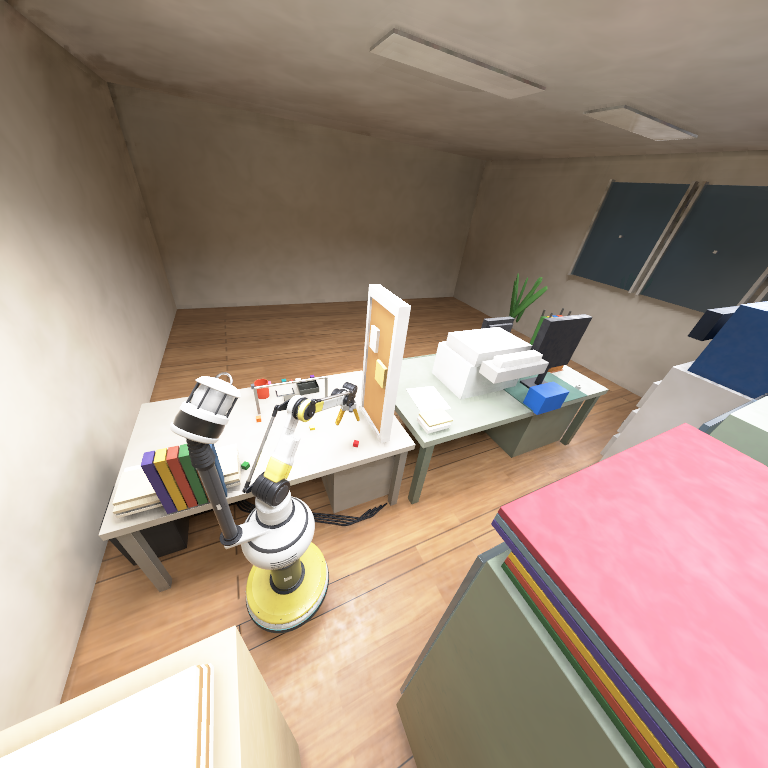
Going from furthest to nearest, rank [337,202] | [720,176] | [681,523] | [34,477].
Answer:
[337,202] > [720,176] > [34,477] > [681,523]

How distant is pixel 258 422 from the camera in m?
2.013

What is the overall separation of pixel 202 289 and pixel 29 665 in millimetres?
5322

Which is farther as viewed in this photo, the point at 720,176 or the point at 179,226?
the point at 179,226

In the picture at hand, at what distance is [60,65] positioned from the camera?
2492 mm

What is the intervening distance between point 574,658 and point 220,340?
5.051m

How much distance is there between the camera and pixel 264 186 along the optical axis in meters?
4.844

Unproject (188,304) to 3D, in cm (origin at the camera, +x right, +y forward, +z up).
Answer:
(-364.0, 530.8, 148.0)

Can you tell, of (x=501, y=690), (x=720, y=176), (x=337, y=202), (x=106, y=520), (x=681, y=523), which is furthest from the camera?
(x=337, y=202)

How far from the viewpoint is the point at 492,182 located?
6.122 meters

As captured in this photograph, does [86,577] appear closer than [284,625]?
No

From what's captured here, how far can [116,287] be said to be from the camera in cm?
282.8

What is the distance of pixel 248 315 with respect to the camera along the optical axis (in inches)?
211.50

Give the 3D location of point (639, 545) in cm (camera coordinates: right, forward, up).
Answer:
(48.6, 54.2, -30.7)

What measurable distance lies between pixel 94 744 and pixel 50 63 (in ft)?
14.293

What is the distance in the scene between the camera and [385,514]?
92.18 inches

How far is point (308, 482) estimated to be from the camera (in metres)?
2.516

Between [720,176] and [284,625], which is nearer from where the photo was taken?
[284,625]

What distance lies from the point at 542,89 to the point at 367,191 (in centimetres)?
401.6

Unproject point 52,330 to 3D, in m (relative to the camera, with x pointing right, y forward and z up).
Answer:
(-2.074, 1.783, 0.335)

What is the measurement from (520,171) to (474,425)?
5875mm

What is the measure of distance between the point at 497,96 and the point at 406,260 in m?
4.245

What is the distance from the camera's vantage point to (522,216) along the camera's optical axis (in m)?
5.627
